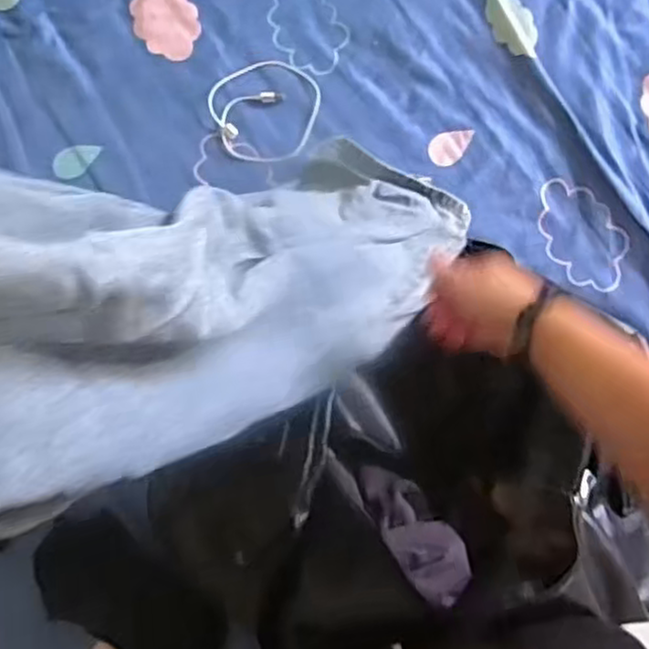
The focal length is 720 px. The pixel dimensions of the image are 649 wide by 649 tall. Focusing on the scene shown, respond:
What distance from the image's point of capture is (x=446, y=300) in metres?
0.607

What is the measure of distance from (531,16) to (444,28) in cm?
11.7

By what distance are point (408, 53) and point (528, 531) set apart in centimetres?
58.7

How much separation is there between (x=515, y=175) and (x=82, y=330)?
2.106 ft

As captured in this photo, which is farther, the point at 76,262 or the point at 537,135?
the point at 537,135

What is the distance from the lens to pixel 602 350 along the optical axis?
0.443 m

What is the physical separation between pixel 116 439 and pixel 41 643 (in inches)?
22.21

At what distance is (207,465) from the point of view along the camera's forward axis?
75.5 centimetres

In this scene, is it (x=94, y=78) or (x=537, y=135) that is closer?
(x=537, y=135)

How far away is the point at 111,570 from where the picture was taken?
0.844 metres

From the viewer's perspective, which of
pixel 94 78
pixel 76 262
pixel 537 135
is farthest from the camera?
pixel 94 78

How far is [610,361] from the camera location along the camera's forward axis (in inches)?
17.10

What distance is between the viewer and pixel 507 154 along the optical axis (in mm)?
857

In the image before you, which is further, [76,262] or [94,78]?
[94,78]

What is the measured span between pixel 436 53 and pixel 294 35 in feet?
0.634

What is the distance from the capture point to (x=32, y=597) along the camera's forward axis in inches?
33.24

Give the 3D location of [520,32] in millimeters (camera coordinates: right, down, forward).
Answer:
(259, -385, 869)

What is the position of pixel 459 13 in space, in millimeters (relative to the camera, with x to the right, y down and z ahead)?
(181, -416, 884)

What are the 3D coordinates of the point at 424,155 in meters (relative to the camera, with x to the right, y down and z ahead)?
(0.128, -0.215, 0.865)

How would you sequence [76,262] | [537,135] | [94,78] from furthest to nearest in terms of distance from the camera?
[94,78] > [537,135] > [76,262]

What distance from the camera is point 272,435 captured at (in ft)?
2.397

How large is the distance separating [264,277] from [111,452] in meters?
0.222

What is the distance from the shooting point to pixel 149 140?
3.030ft
